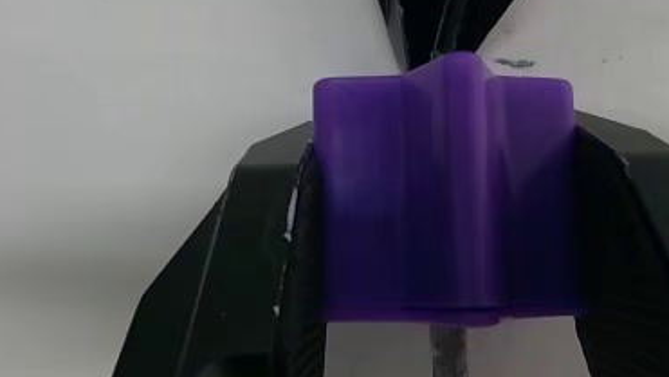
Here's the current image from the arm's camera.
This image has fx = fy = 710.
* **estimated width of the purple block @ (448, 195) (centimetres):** 3
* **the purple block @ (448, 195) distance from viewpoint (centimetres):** 8
